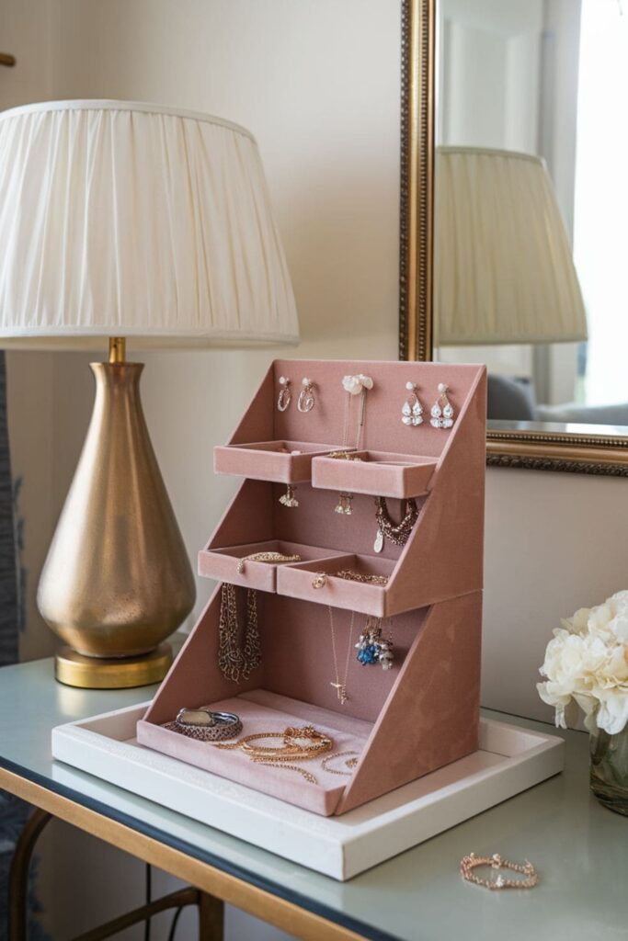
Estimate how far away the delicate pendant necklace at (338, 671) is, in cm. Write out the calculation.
Edge pixels: (329, 608), (342, 705)
Physical span ≈ 9.6 cm
Span in pixels = sqrt((342 - 329)^2 + (705 - 608)^2) = 98 px
Focal length ≈ 1040 px
Depth = focal length * physical span / span in pixels = 1040 * 9.6 / 98 = 101.9 cm
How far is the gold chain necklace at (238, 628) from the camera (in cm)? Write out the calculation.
Edge pixels: (239, 588), (238, 683)
Physical span ≈ 9.7 cm
Span in pixels = sqrt((239 - 238)^2 + (683 - 588)^2) = 95 px
Depth = focal length * physical span / span in pixels = 1040 * 9.7 / 95 = 106.2 cm
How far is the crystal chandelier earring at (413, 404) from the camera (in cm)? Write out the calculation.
Edge pixels: (412, 382), (412, 427)
Physical span ≈ 4.1 cm
Span in pixels = 427 - 382 = 45 px
Depth = focal length * physical span / span in pixels = 1040 * 4.1 / 45 = 94.8 cm
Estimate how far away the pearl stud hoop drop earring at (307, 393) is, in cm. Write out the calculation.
Edge pixels: (310, 378), (303, 413)
Physical span ≈ 3.6 cm
Span in pixels = sqrt((310 - 303)^2 + (413 - 378)^2) = 36 px
Depth = focal length * physical span / span in pixels = 1040 * 3.6 / 36 = 104.0 cm
